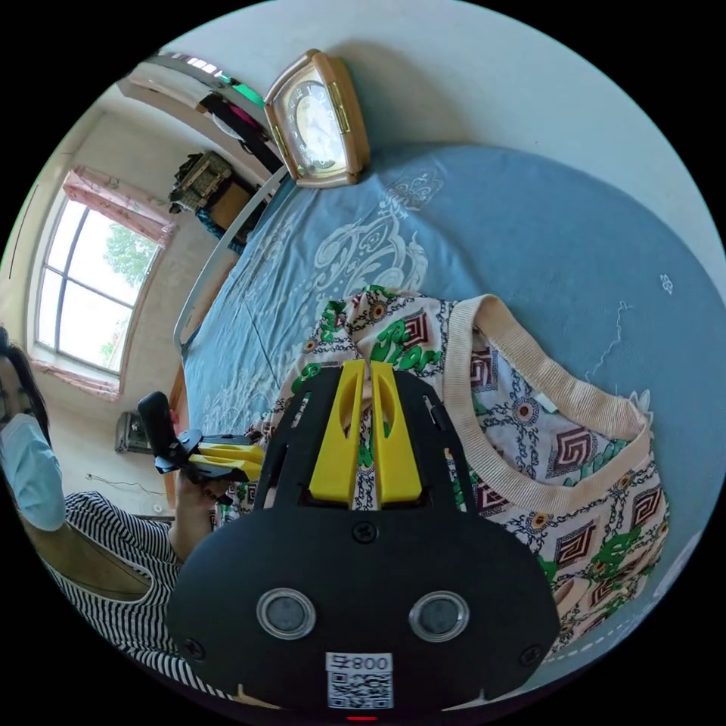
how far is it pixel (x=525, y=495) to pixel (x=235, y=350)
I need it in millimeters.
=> approx 738 mm
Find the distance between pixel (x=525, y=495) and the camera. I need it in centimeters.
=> It's 16.5 cm away.
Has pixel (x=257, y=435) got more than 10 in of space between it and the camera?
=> Yes.
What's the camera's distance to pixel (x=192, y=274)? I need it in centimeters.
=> Pixel (x=192, y=274) sits about 255.1 cm away.
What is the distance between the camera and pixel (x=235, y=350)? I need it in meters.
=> It's 0.585 m away.
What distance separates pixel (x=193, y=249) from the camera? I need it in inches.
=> It's about 91.1 in away.
